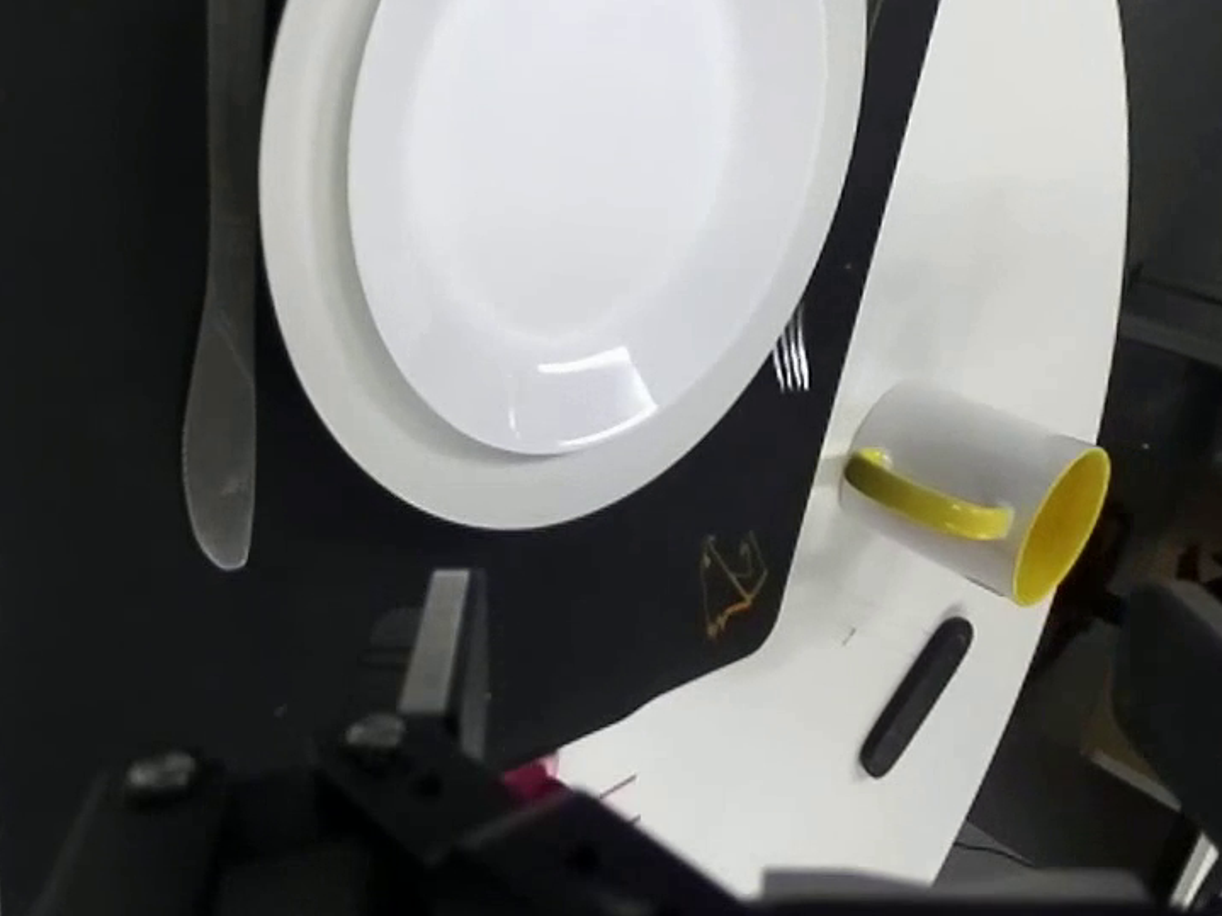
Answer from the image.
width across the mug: 77 mm
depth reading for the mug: 541 mm
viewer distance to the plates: 364 mm
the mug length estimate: 126 mm
